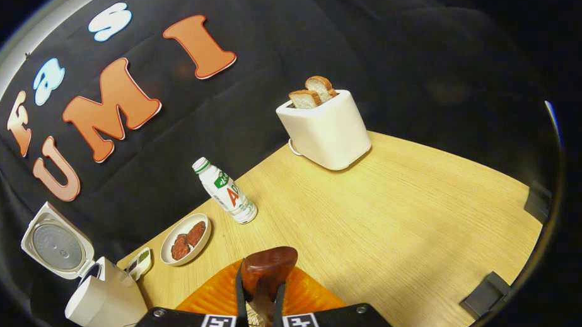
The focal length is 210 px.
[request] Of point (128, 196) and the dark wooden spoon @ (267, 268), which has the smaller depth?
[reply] The dark wooden spoon @ (267, 268)
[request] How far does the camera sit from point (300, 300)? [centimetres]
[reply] Around 8.3 centimetres
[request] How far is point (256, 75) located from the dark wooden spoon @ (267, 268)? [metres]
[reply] Around 0.766 metres
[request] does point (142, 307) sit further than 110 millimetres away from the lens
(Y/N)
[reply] Y
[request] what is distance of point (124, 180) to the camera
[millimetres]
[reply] Around 594 millimetres
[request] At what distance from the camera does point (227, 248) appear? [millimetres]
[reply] Around 399 millimetres
